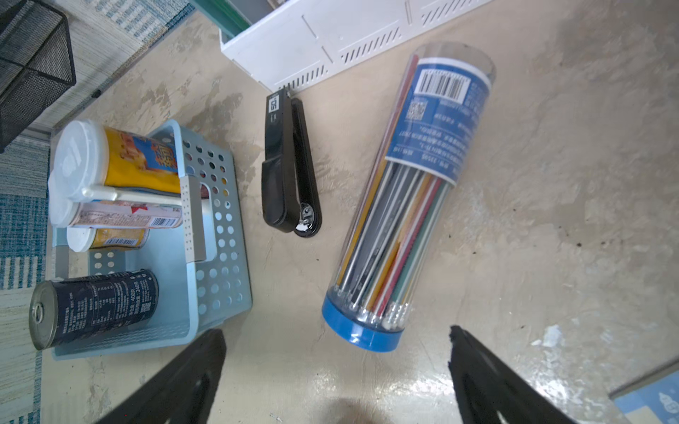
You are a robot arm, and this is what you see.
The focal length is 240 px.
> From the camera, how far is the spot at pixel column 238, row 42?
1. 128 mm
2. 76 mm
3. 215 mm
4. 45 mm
3. 215 mm
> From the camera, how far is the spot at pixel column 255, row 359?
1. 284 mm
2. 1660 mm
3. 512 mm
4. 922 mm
1. 284 mm
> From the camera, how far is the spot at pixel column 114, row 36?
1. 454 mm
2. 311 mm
1. 454 mm
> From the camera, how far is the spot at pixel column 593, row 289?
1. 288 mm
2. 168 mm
2. 168 mm
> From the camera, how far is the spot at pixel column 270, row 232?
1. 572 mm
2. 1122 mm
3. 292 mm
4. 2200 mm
3. 292 mm
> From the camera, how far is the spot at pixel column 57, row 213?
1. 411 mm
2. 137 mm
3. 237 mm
3. 237 mm
